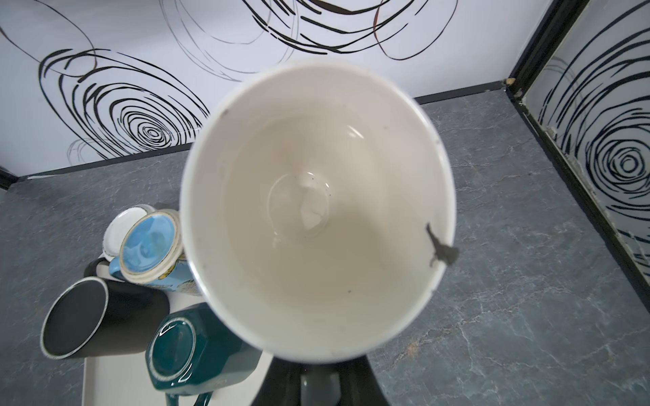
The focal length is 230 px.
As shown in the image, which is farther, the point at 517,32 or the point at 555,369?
the point at 517,32

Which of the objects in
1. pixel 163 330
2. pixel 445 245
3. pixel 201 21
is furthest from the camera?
pixel 201 21

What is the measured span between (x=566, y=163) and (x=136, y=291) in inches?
26.85

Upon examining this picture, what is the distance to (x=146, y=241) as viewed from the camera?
0.26 metres

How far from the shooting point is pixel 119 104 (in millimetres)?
455

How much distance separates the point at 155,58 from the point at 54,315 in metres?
0.38

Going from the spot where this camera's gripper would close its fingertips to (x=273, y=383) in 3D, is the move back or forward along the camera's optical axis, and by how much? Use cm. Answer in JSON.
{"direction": "back", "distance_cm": 3.4}

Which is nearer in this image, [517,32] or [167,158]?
[517,32]

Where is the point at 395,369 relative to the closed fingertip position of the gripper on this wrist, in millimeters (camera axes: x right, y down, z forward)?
(92, 131, 167)

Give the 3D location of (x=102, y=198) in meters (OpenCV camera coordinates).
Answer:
(-0.451, -0.007, 0.474)

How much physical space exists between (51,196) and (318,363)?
74.6 centimetres

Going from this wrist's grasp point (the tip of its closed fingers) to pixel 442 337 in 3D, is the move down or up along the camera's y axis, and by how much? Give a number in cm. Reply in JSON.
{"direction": "down", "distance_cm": 9.9}

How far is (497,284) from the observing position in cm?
28.1

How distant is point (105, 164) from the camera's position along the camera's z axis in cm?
55.8

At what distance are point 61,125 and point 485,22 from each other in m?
0.84

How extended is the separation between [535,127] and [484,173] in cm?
18.3

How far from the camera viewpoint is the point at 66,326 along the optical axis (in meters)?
0.25

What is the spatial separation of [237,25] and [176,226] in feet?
0.99

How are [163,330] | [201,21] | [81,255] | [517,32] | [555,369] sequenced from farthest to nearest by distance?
1. [81,255]
2. [517,32]
3. [201,21]
4. [555,369]
5. [163,330]

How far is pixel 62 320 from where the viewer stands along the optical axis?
25.7 centimetres

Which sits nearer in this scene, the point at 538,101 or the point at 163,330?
the point at 163,330

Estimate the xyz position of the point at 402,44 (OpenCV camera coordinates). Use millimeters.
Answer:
(142, -248, 380)

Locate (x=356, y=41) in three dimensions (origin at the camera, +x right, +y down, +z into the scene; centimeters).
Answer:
(6.6, -25.0, 37.6)

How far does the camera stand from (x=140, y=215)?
0.32 metres

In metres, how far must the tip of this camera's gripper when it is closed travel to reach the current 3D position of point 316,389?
0.04

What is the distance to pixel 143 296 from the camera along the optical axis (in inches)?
12.13

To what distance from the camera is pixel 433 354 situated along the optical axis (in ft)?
0.86
